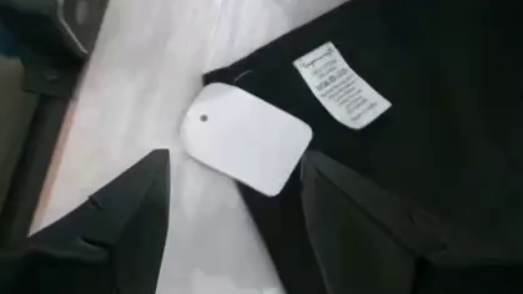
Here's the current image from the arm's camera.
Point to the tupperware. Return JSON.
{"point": null}

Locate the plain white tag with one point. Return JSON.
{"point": [244, 136]}

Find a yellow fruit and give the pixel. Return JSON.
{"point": null}

